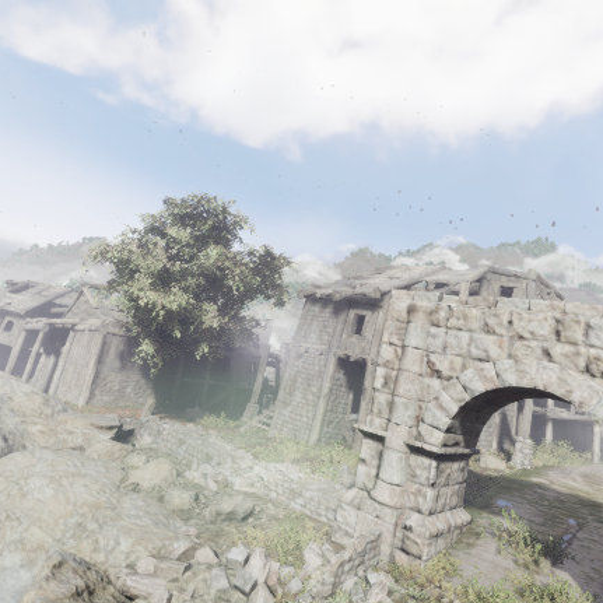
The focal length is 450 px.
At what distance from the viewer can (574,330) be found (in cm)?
957

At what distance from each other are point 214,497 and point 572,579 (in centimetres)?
908

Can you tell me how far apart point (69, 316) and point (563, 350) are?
1382 inches

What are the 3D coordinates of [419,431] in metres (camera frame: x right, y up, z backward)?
(2.82, -3.12, -10.90)

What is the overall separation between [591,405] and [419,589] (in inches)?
202

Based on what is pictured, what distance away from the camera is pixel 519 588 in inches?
381

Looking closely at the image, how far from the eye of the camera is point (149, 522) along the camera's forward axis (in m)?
11.2

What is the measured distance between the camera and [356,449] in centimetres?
1947

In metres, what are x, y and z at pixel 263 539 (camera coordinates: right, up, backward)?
(-0.90, -5.68, -10.98)

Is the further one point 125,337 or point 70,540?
point 125,337

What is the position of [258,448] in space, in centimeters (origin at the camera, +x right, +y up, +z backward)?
(-188, -637, -1975)

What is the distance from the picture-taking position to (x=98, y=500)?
12040 millimetres

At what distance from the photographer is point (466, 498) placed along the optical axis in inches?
603

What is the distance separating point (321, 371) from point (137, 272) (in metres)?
11.4

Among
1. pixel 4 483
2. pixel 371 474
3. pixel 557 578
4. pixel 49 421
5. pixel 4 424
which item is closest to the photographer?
pixel 557 578

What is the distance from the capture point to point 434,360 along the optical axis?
11221 millimetres

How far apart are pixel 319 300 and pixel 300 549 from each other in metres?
14.2

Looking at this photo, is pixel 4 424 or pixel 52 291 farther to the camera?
pixel 52 291

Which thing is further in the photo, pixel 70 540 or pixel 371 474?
pixel 371 474

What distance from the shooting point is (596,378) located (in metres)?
9.14

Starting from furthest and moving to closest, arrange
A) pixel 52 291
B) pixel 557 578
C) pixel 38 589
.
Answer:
pixel 52 291 > pixel 557 578 > pixel 38 589

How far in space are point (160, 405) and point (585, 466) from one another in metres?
24.5

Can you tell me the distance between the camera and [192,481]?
47.3 feet
